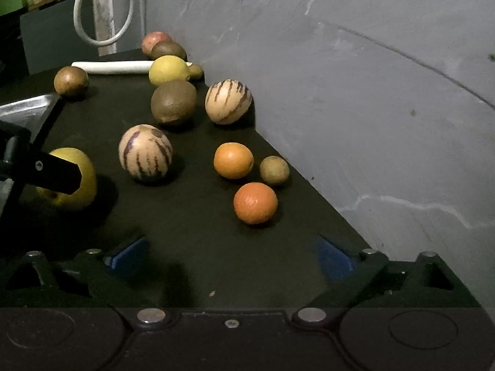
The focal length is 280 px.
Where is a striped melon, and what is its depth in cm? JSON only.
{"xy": [146, 152], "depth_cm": 22.0}
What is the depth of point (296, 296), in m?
0.169
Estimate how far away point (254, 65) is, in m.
0.290
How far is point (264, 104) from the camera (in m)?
0.295
